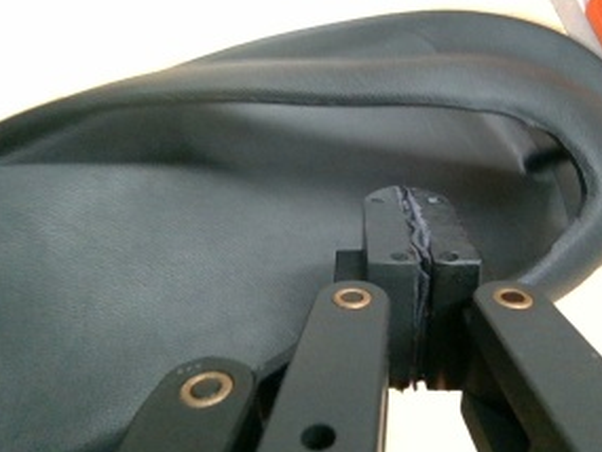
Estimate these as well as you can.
1. Which is more close to camera, point 552,170 or point 167,360?
point 167,360
2. I need the actual distance from the insole at pixel 172,229 to point 5,11, not the on-screen one. Measure in cm. Leave out the unit.
9.4
3. Distance of point 5,11 from the lens in cm? Leave out the unit.
16.7
4. How much further from the camera does point 252,11 appear to be than point 571,277 in cm? Leave out the unit.
4.7
5. Estimate how far from the lens the insole at pixel 172,229 is. Measure in cm. Leave out the unit.
15.8
6. How much distance separates the camera from point 77,182 in cm? Leave out the unit.
15.6
7. Along the viewing direction, how far away is point 482,39 in cm? Leave out the unit.
17.3
8. How far would I have to move to get from point 482,39 to point 167,360 in a straight line in cm? Leave out the unit.
16.2
